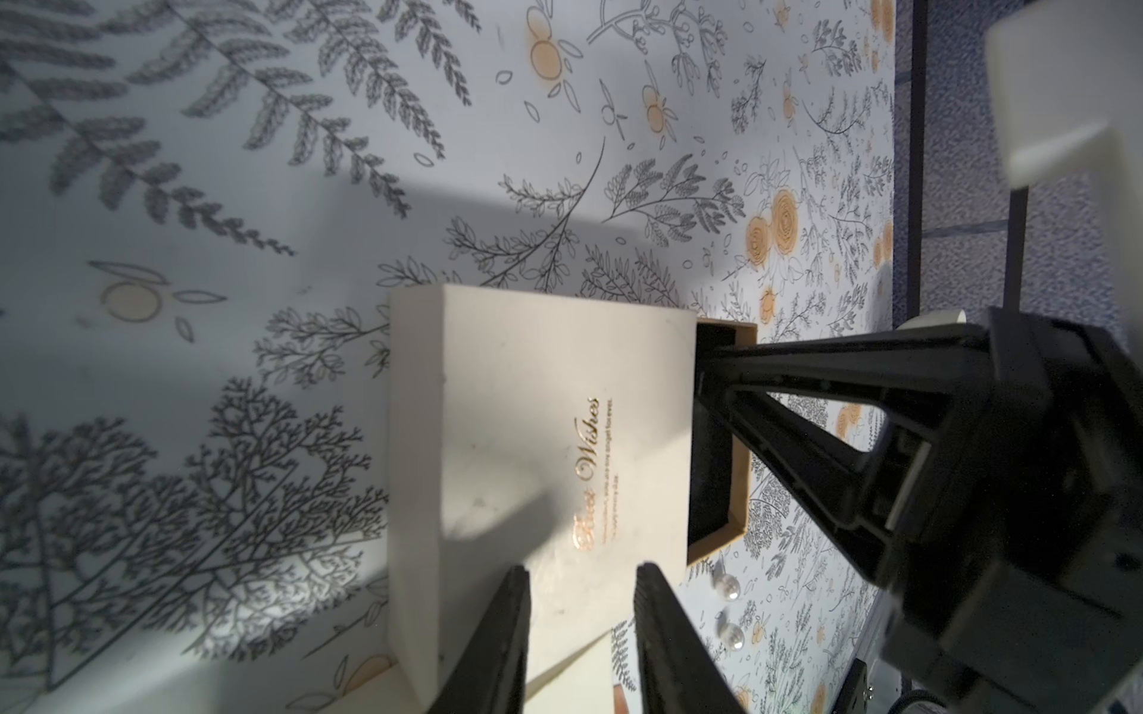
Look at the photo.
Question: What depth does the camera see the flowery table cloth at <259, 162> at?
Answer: 88 millimeters.

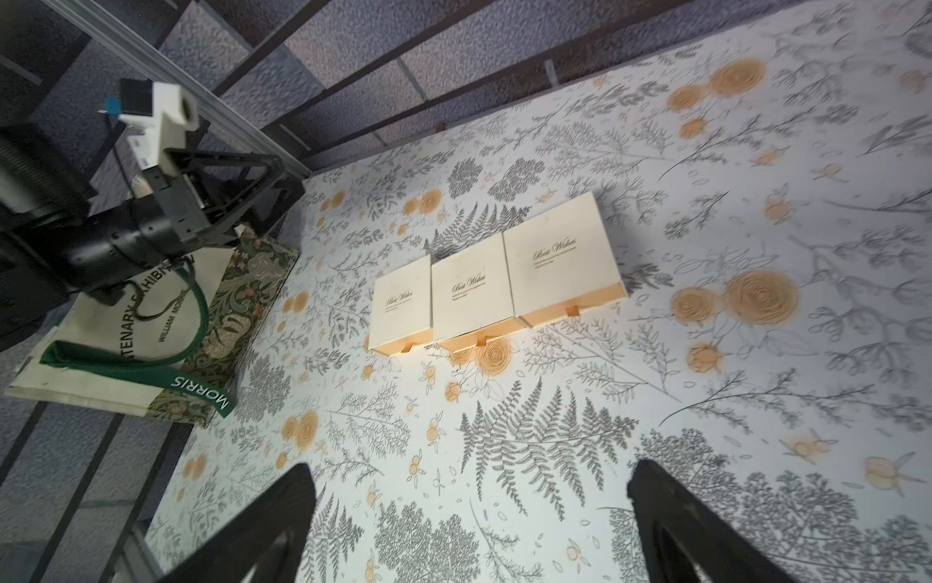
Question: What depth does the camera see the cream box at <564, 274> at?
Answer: 280 millimeters.

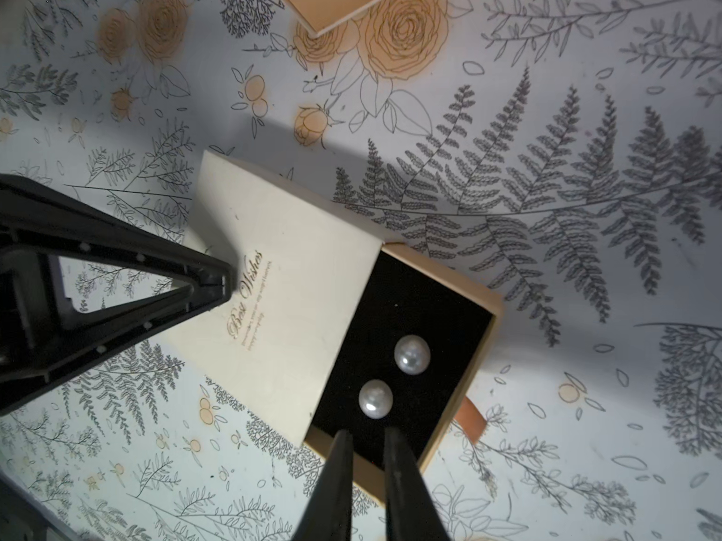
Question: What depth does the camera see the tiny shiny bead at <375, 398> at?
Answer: 122 millimeters.

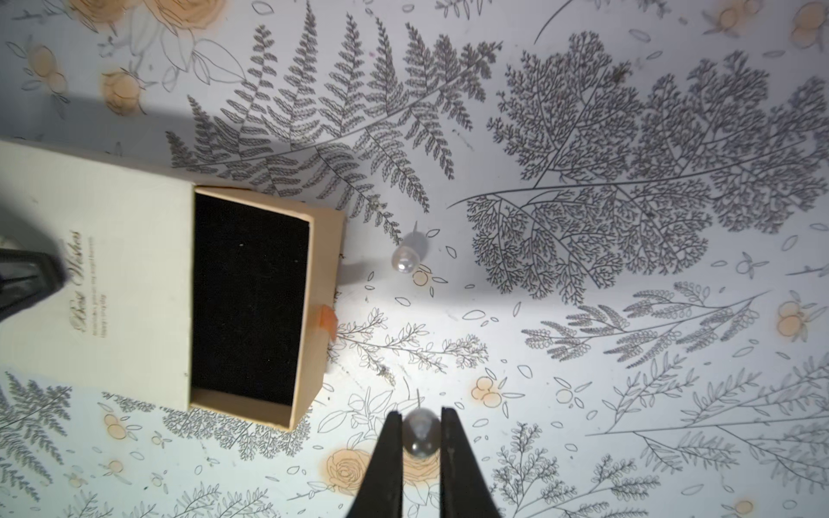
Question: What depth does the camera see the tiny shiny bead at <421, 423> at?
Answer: 87 millimeters.

